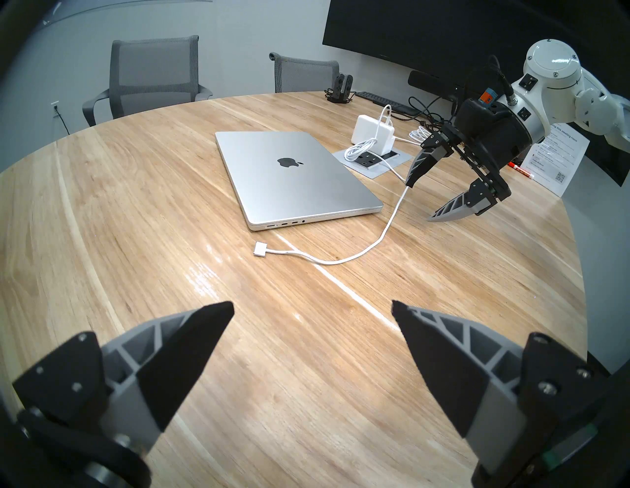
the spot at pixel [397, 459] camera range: 0.16 m
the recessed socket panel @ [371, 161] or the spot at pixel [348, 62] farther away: The spot at pixel [348, 62]
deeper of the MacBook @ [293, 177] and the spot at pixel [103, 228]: The MacBook @ [293, 177]
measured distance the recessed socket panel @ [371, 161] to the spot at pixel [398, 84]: 0.94 m
